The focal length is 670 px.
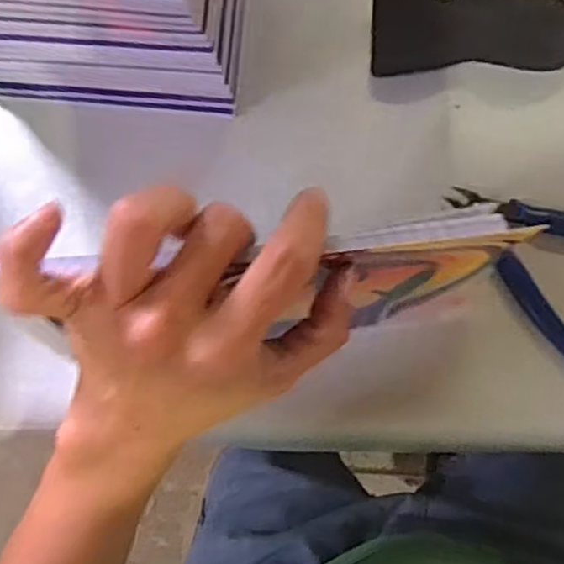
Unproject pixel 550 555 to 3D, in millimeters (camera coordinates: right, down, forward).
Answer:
(220, 222, 510)

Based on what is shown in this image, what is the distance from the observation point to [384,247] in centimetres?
24.7

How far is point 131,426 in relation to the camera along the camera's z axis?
261 mm

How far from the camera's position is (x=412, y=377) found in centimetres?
38.4

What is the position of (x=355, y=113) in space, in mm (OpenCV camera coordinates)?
(44, -98, 413)

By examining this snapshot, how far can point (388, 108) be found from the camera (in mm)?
412

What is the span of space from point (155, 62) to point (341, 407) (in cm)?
21.8

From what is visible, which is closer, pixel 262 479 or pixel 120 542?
pixel 120 542

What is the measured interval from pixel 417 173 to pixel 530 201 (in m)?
0.068

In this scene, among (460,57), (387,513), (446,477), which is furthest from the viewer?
(446,477)

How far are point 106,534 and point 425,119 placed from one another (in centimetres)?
28.8

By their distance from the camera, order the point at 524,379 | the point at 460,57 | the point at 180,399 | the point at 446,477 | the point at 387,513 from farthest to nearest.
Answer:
1. the point at 446,477
2. the point at 387,513
3. the point at 460,57
4. the point at 524,379
5. the point at 180,399

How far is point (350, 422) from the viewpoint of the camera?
38.7 cm

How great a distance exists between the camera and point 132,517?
0.287m

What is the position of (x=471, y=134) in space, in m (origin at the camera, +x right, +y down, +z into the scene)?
(0.112, -0.085, 0.403)

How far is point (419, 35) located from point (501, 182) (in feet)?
0.327

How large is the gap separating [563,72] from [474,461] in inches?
12.58

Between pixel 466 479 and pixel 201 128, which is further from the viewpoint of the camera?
pixel 466 479

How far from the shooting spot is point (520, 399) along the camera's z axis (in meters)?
0.375

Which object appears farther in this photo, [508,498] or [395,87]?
[508,498]

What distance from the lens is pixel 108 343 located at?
9.39 inches

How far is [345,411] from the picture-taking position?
1.264 feet

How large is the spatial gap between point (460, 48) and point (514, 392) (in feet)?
0.670
